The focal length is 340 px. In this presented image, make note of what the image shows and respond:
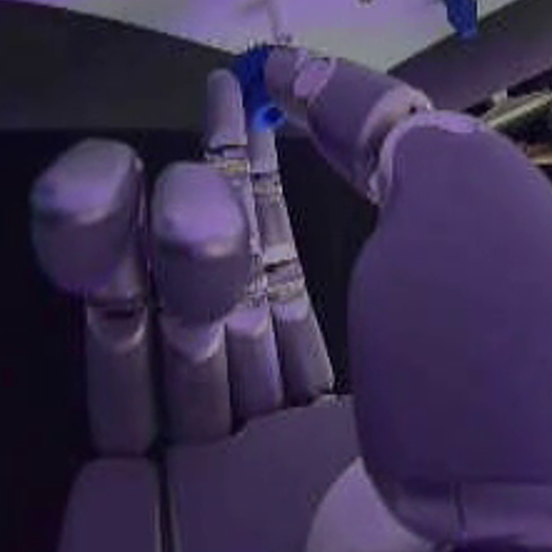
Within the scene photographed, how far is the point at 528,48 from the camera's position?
0.28m

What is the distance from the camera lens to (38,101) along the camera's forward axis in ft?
0.49

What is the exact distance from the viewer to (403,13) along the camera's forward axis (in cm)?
17.2

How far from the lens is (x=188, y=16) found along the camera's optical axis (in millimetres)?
128

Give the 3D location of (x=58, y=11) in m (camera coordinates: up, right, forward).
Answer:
(0.079, -0.092, 0.106)

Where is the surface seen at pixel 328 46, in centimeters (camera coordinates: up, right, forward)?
(11.4, 3.0, 18.8)

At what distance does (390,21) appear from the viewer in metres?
0.18

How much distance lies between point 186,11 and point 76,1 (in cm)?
4.6

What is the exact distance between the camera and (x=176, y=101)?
21.1cm

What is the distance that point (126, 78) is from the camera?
0.557 feet

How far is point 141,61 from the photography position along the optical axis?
0.524 feet

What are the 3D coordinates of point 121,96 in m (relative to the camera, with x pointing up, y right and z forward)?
(0.082, -0.096, 0.183)

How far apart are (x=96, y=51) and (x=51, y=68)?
24 millimetres

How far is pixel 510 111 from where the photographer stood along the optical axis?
1.17 metres
